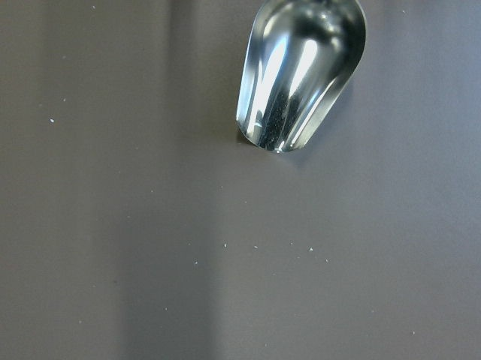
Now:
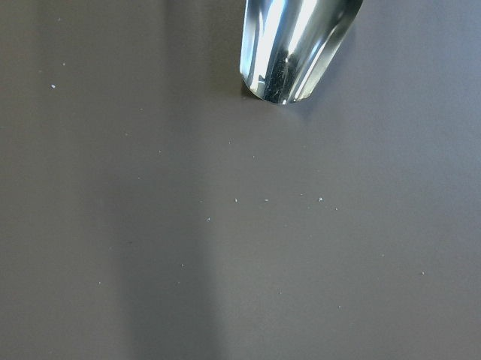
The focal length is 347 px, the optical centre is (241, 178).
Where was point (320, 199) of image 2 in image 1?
[310, 249]
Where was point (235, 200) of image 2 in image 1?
[224, 245]
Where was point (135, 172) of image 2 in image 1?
[126, 211]
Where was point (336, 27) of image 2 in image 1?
[335, 79]
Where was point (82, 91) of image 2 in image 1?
[80, 127]
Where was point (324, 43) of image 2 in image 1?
[322, 94]
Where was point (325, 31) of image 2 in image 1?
[323, 81]
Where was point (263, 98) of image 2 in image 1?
[258, 145]
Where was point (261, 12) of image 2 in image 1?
[261, 60]
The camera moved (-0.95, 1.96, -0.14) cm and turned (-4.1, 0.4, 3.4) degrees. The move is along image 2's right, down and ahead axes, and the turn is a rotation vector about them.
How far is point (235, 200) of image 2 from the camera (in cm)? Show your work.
In image 1: (224, 245)
Lens distortion: small
Without the rotation = (224, 245) rotated by (4.1, -0.4, -3.4) degrees = (225, 221)
Shift in y = 221 - 200 = 21 px
Pixels from centre = 221 - 178 = 43 px
Depth = (focal length * move down - pixels from centre * move ahead) / shift = (347 * 1.96 - 43 * (-0.14)) / 21 = (680.12 - (-6.02)) / 21 = 686.14 / 21 = 32.7 cm
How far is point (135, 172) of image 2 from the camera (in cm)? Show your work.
In image 1: (126, 211)
Lens distortion: small
Without the rotation = (126, 211) rotated by (4.1, -0.4, -3.4) degrees = (125, 193)
Shift in y = 193 - 172 = 21 px
Pixels from centre = 193 - 178 = 15 px
Depth = (focal length * move down - pixels from centre * move ahead) / shift = (347 * 1.96 - 15 * (-0.14)) / 21 = (680.12 - (-2.1)) / 21 = 682.22 / 21 = 32.5 cm
